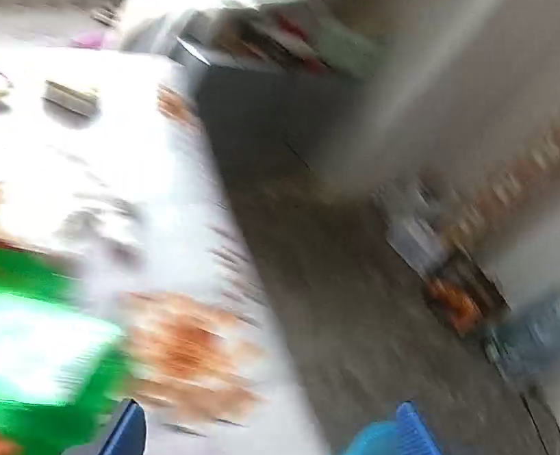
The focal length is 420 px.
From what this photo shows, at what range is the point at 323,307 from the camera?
3.638ft

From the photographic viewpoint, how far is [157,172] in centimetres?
41.7

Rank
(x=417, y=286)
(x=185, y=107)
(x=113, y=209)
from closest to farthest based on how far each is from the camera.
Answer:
(x=113, y=209)
(x=185, y=107)
(x=417, y=286)

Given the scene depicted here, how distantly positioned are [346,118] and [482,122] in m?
0.64

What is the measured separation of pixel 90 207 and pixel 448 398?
1157mm

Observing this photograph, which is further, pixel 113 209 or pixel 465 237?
pixel 465 237

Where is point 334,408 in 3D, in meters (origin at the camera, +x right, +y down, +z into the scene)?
(0.130, 0.416, 0.906)

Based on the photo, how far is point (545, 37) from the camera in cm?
119.8

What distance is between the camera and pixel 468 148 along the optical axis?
1635mm

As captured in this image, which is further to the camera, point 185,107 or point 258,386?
point 185,107

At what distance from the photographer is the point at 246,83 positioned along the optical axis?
0.94 metres

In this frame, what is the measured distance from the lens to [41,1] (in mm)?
1565

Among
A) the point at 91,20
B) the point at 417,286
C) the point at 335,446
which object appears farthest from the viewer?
the point at 91,20

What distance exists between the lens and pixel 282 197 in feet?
4.42

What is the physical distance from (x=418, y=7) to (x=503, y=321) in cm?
117.1

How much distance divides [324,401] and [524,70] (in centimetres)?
138.5

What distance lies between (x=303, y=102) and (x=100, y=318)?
0.96 m

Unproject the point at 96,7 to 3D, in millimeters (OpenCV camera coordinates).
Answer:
(-881, -1144, 1758)

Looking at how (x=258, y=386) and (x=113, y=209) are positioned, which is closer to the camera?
(x=258, y=386)

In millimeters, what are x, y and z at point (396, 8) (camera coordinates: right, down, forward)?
(366, -713, 1184)

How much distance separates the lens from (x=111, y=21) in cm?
165.3

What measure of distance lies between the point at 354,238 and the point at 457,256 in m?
0.36

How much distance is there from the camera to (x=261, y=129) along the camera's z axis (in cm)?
111.8
